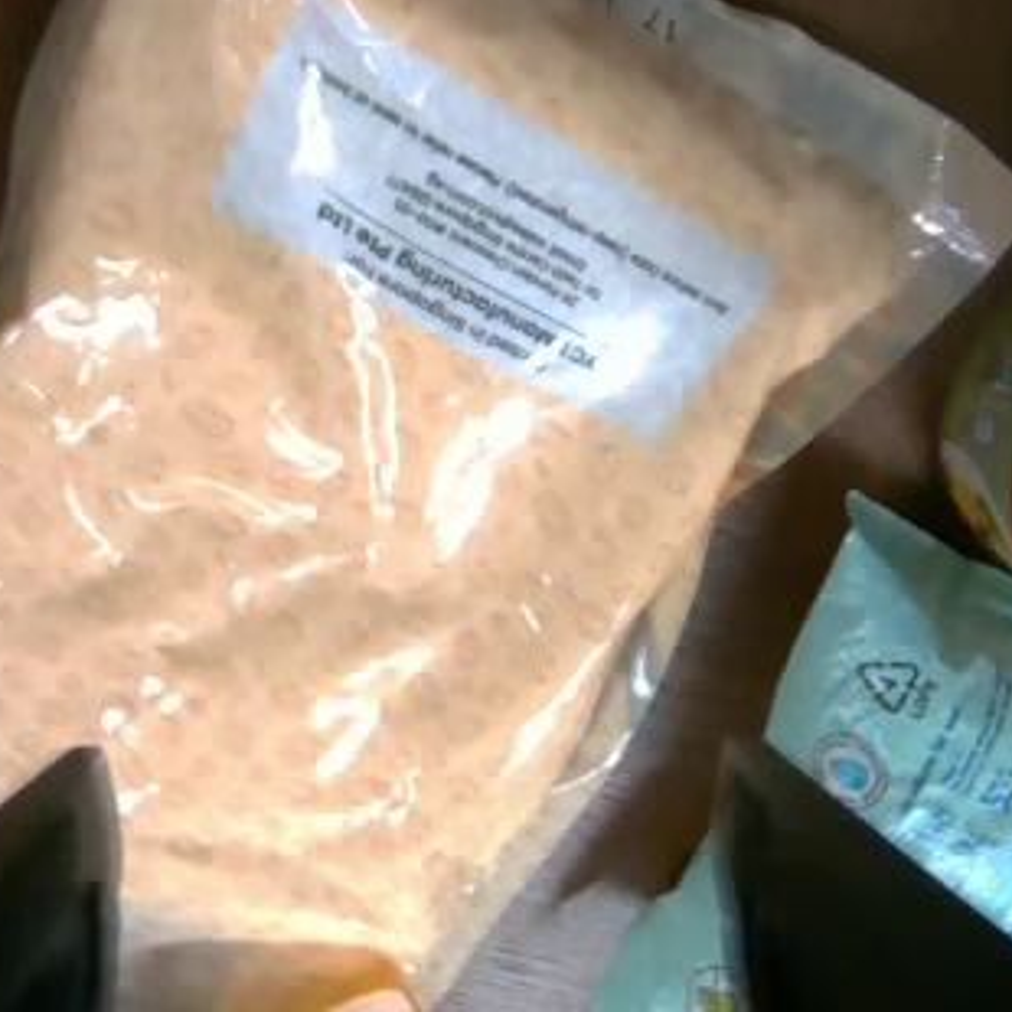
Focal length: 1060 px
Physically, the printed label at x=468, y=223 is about 77mm in length.
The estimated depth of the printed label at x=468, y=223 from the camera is 149mm.
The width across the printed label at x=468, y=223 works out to 32mm.
